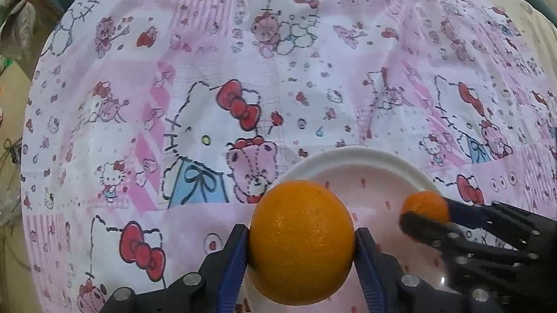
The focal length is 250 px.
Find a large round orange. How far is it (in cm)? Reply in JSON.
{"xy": [302, 232], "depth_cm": 9.7}
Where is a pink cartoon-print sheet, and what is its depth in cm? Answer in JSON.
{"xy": [233, 54], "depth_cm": 25.9}
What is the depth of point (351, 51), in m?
0.278
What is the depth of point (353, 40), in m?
0.289
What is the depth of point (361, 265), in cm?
9.8
